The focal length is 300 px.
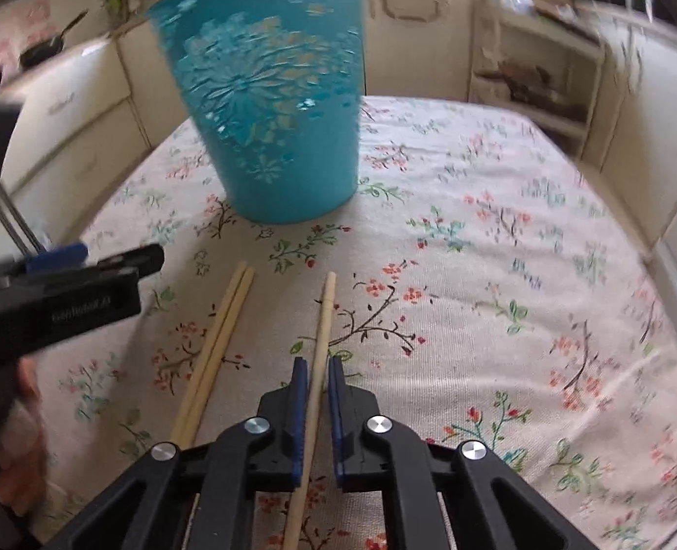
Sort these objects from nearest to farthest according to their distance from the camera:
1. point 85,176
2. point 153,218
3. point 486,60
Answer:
point 153,218
point 486,60
point 85,176

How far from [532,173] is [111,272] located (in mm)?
320

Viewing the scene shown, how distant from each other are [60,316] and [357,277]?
142 millimetres

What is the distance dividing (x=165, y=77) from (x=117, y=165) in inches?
18.60

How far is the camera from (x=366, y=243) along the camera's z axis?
0.179 metres

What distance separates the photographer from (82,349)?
133 millimetres

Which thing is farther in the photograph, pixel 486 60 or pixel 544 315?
pixel 486 60

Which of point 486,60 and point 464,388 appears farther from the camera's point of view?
point 486,60

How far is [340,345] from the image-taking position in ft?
0.445

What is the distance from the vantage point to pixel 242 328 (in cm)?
14.4

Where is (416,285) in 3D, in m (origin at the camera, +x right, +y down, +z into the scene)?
(0.042, 0.005, 0.157)

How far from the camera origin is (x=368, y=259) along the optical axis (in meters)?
0.170

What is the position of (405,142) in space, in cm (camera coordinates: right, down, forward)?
(6.5, -12.7, 26.4)

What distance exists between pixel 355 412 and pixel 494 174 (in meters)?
0.234

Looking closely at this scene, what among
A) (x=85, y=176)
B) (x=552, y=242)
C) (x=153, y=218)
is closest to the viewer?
(x=552, y=242)

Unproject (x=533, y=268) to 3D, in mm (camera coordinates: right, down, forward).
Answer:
(121, -6, 158)

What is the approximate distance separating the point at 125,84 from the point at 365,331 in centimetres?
158.0

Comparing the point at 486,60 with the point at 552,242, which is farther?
the point at 486,60

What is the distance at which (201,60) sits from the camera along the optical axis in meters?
0.105

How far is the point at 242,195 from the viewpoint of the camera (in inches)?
7.14

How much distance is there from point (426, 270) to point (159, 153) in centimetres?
33.0

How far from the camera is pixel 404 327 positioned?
14.0 cm

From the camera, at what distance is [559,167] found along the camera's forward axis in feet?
0.776
